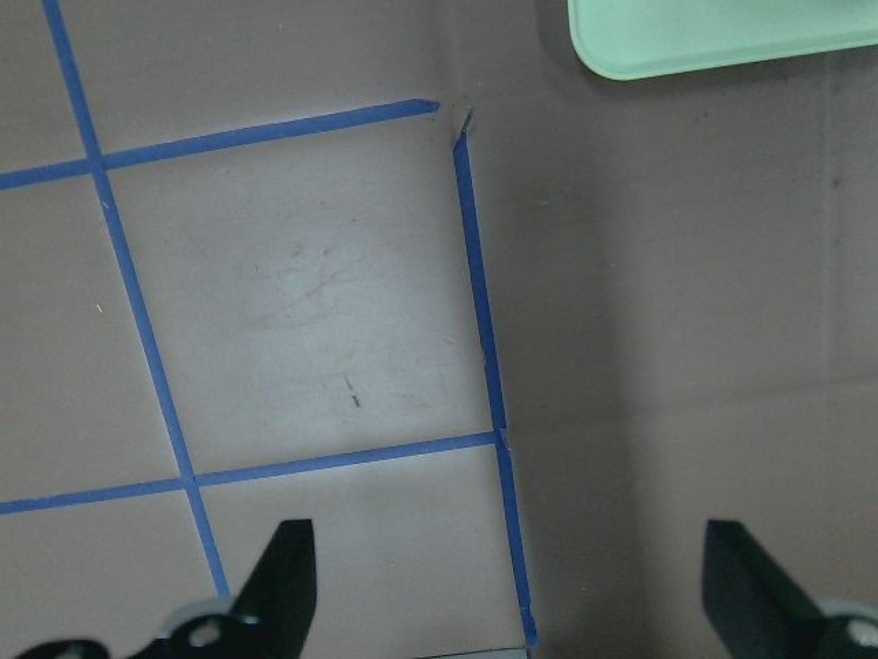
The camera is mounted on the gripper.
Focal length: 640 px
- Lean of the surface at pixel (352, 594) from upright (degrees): 90
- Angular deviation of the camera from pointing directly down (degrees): 17
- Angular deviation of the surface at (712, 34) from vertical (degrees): 90
